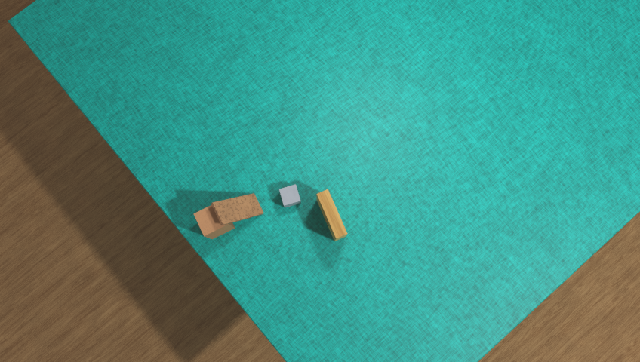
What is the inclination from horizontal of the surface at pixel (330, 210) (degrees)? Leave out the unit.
0
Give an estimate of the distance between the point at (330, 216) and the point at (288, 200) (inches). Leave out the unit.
3.9
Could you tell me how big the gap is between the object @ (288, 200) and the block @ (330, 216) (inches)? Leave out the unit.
1.2
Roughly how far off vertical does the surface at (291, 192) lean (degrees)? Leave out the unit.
90
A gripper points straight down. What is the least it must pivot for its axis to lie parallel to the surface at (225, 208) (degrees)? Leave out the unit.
35
